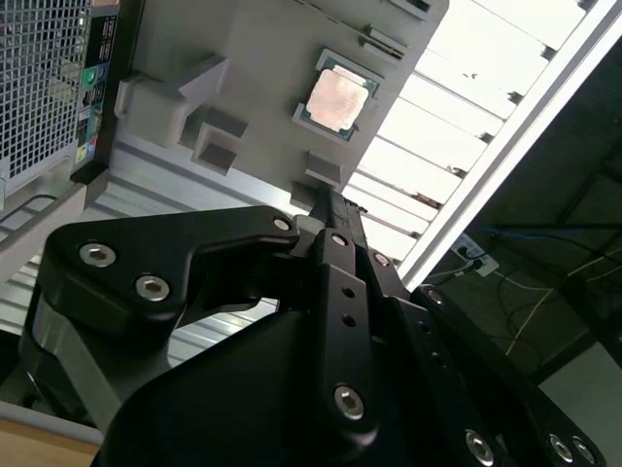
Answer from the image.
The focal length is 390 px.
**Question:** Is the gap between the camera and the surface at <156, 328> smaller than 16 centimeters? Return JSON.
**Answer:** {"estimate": true}

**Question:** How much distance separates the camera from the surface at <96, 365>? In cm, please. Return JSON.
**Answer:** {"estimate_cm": 6.4}

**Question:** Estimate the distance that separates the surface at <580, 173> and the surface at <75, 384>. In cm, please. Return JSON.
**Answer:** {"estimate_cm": 147.8}

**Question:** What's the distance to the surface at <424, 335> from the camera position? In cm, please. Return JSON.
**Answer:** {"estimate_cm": 9.0}

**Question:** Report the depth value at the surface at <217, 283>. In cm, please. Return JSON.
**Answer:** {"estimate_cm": 10.3}

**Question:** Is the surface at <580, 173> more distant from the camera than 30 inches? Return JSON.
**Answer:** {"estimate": true}

